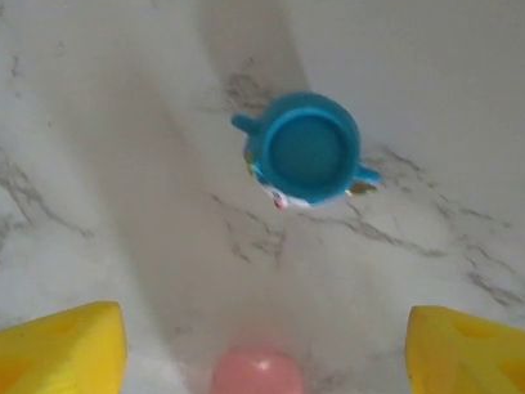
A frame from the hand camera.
To bring the round blue toy seen at (304,140) over to the pink toy seen at (257,389), does the robot need to move it down or up in the image?
down
Is advancing the gripper 7 centimetres enough to take its fingertips past the pink toy seen at (257,389)? Return a boolean.
True
Moving forward 8 centimetres, would the gripper's fingertips go farther than the round blue toy seen at (304,140)? Return a boolean.
True
